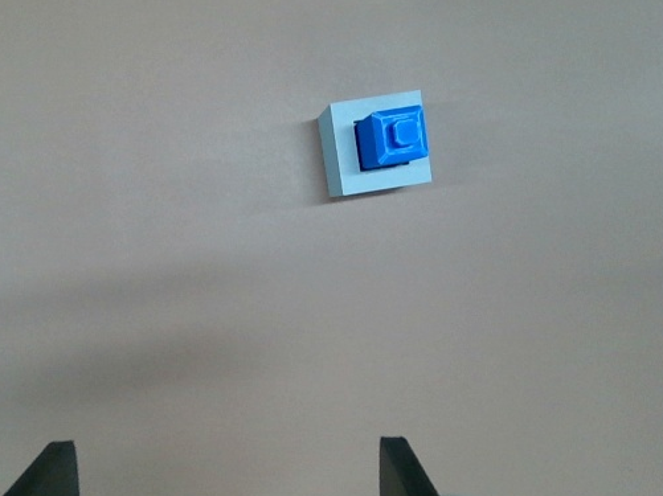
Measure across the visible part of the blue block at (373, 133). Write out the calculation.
Real size ≈ 9.0 cm
Edges: (368, 97), (381, 189)
Apparent size = sqrt((381 - 368)^2 + (189 - 97)^2) = 93 px
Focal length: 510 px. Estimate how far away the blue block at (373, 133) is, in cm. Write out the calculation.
Depth = focal length * real size / apparent size = 510 * 9.0 / 93 = 49.4 cm
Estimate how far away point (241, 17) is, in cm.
55.4
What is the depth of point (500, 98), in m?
0.577
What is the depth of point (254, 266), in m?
0.582
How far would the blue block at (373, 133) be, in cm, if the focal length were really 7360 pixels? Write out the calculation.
Depth = focal length * real size / apparent size = 7360 * 9.0 / 93 = 712.3 cm
